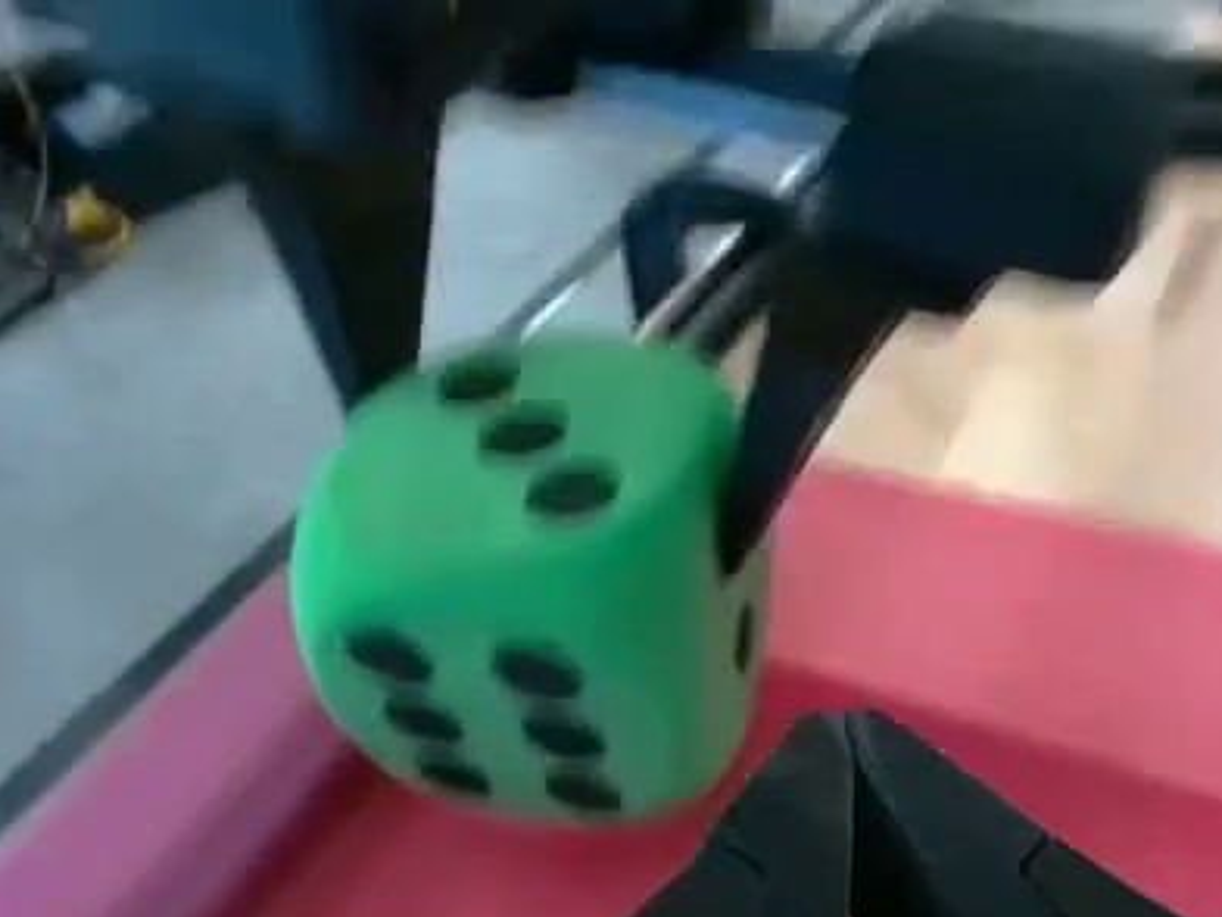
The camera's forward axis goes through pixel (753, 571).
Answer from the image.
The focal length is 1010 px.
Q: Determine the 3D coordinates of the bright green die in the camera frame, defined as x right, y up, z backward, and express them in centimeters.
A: [-3.7, -0.9, -16.6]
